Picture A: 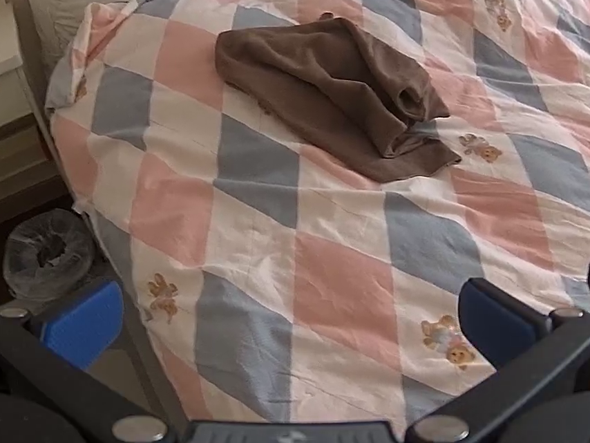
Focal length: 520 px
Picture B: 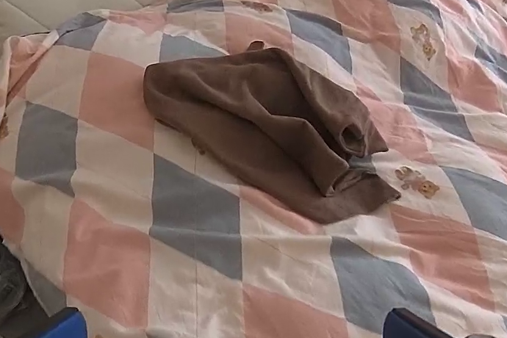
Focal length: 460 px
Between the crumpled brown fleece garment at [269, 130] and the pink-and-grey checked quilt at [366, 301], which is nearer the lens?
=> The pink-and-grey checked quilt.
